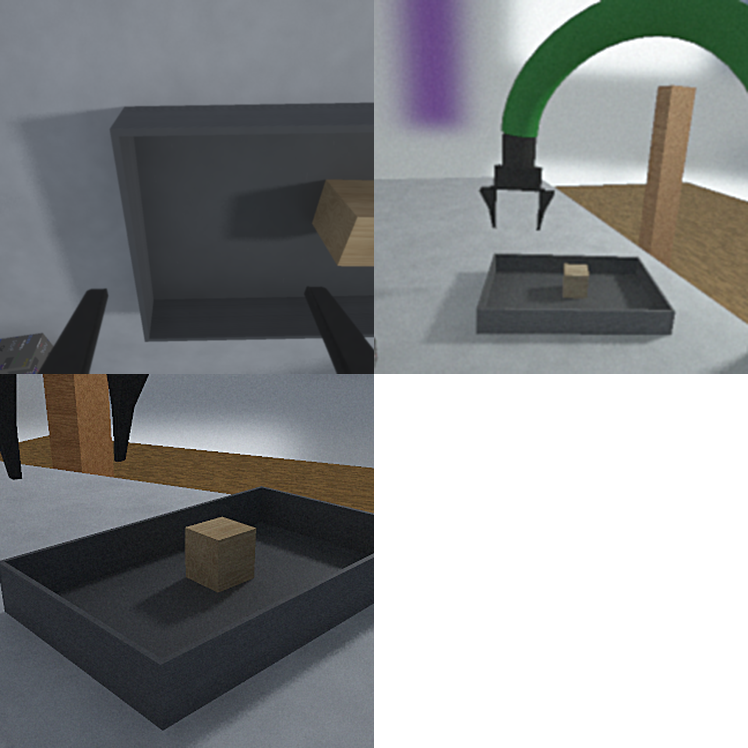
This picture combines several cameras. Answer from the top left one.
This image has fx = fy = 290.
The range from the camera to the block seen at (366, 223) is 0.180 m.
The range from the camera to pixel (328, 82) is 0.184 m.
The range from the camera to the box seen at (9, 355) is 0.308 m.
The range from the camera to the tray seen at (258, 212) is 0.234 m.
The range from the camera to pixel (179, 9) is 0.163 m.
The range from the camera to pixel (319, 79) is 0.183 m.
